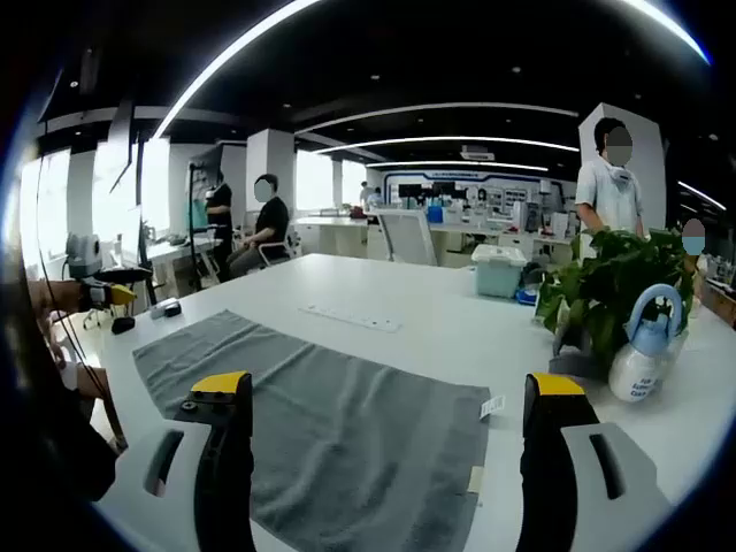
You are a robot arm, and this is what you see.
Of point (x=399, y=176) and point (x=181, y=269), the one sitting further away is point (x=399, y=176).
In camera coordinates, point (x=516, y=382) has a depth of 1.1ft.
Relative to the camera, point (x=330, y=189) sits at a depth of 20.1ft.
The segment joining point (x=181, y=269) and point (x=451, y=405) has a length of 9.9ft.
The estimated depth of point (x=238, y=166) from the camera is 13.6ft.
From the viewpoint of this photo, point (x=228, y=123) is 10.6ft away.
